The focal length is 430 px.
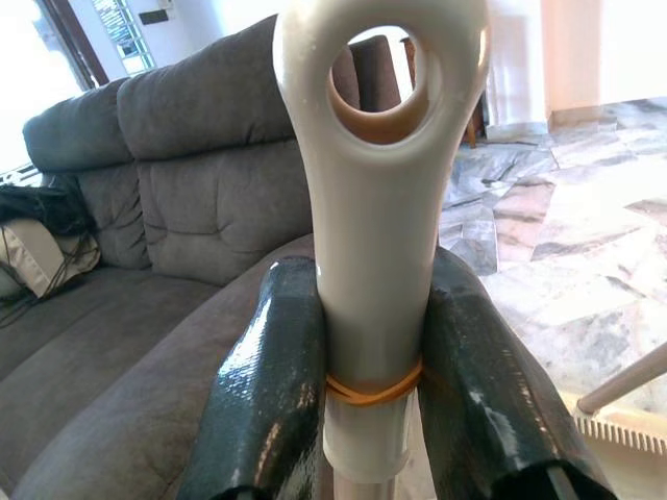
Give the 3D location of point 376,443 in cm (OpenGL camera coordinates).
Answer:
(0.9, -4.3, -9.3)

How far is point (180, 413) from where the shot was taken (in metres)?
0.544

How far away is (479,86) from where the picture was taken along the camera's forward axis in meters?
0.062

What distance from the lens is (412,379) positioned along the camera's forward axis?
3.25 inches

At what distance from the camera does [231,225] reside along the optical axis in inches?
36.43

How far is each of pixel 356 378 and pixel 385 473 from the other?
0.036 metres

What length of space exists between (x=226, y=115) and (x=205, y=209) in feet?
0.755

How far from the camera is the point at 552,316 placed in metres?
1.212

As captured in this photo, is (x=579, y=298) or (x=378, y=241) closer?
(x=378, y=241)

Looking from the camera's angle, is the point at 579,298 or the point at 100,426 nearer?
the point at 100,426

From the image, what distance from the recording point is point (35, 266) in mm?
1184

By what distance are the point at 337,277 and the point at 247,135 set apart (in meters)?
0.846

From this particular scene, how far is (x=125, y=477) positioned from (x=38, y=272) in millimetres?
939

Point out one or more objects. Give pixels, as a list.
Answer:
- elastic band (366,398)

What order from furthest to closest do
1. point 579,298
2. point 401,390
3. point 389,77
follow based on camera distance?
point 579,298, point 389,77, point 401,390

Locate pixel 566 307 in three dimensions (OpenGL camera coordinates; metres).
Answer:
(0.669, -0.170, -1.224)

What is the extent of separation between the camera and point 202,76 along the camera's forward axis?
86.5 centimetres

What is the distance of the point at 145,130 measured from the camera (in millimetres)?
1043
